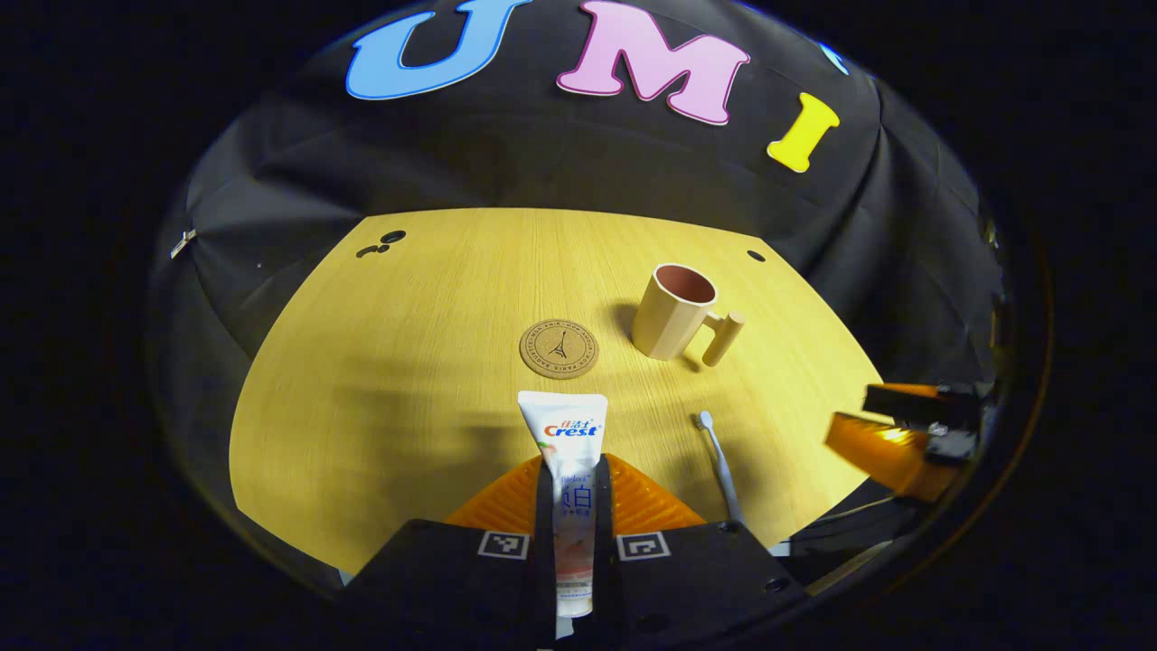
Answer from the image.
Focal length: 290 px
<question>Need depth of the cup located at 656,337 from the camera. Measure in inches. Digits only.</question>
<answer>12.8</answer>
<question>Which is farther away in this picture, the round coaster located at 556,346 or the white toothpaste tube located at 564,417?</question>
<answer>round coaster</answer>
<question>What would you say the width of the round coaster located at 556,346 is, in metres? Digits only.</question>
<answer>0.092</answer>
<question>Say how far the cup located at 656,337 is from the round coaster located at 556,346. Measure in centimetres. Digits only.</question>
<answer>11.8</answer>
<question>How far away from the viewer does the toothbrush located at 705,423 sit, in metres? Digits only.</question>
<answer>0.279</answer>
